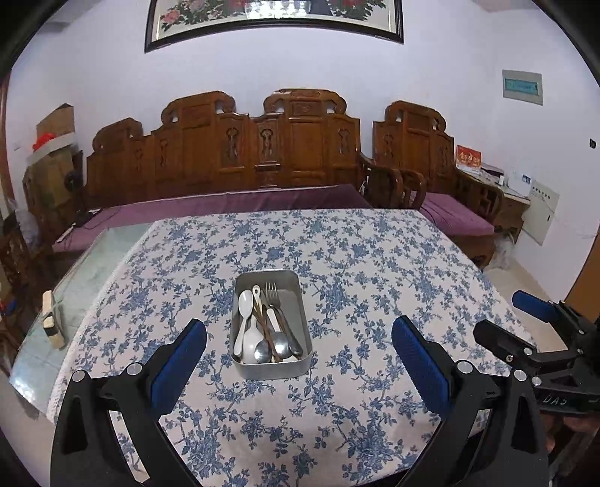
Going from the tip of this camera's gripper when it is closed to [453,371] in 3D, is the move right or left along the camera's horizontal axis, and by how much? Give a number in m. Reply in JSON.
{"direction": "right", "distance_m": 0.058}

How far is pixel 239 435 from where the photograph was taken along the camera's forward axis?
23.8cm

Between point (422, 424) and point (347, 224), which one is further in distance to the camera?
point (347, 224)

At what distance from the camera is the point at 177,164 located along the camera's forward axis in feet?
4.198

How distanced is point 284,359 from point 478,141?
2.126 meters

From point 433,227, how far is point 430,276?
12.72 inches

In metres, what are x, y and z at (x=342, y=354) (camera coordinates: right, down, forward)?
(0.073, 0.169, 0.360)

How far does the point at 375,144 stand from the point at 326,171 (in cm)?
39.9

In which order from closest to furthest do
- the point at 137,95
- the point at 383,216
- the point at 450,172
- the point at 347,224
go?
the point at 347,224
the point at 383,216
the point at 137,95
the point at 450,172

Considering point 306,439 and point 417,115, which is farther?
point 417,115

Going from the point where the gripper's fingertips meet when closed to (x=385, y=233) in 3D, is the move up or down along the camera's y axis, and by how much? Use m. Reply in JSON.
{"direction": "up", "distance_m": 0.102}

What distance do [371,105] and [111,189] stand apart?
1.958 metres

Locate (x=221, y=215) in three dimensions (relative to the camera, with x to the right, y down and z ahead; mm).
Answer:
(-285, -142, 796)

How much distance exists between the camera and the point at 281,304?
456 mm

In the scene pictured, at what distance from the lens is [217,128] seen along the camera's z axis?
1231mm

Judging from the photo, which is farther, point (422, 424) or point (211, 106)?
point (211, 106)

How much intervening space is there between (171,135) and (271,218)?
42.99 inches

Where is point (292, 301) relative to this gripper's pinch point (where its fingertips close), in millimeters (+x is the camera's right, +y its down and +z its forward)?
(-15, 60, 333)

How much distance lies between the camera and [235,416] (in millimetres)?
263

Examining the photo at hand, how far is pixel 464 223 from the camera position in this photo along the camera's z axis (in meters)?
1.005

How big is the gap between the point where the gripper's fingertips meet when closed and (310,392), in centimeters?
24.4

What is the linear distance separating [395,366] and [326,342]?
13.0 cm

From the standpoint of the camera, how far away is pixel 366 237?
0.681m

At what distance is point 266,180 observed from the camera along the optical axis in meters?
1.371

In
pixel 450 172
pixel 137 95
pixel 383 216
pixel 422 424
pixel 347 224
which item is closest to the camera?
pixel 422 424

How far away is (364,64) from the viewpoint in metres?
1.088

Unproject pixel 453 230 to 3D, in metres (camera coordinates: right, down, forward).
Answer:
(0.783, -0.122, 0.982)
